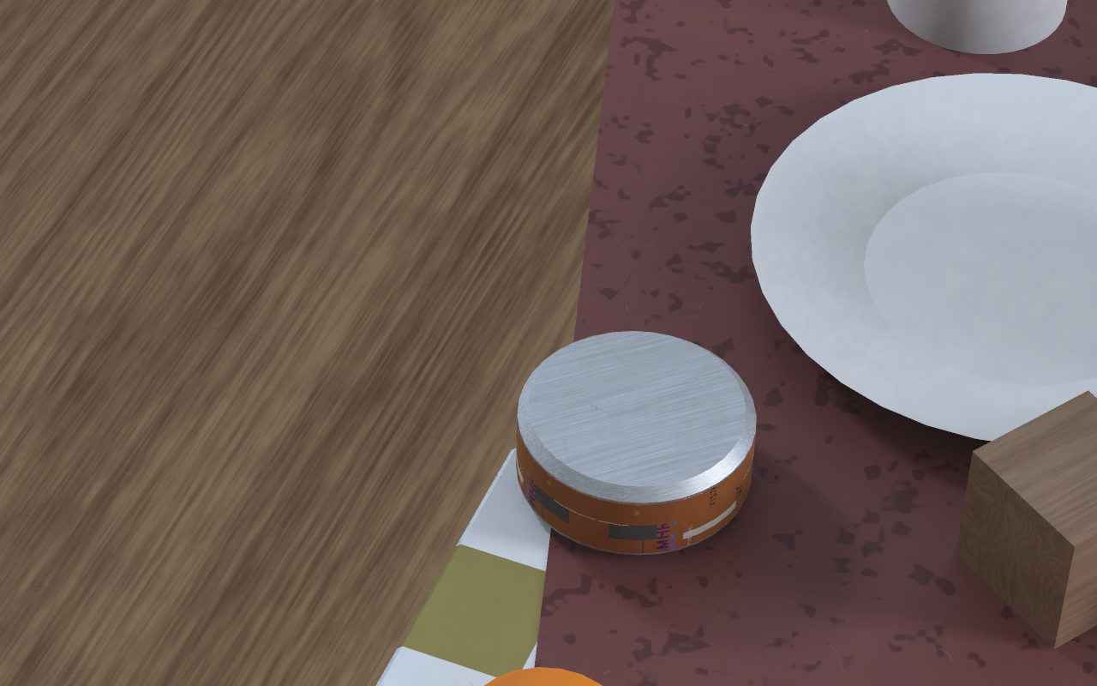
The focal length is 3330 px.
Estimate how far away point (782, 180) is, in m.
1.294
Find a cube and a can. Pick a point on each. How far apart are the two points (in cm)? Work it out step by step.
Cube: at (1038, 520), depth ≈ 112.5 cm
Can: at (635, 442), depth ≈ 116.6 cm
Offset across the image ≈ 13.7 cm
Depth offset = 116.6 − 112.5 = 4.1 cm
Total distance = √(offset across the image² + depth offset²) = √(13.7² + 4.1²) = 14.3 cm
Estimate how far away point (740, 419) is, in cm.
117.6
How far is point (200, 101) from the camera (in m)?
2.647
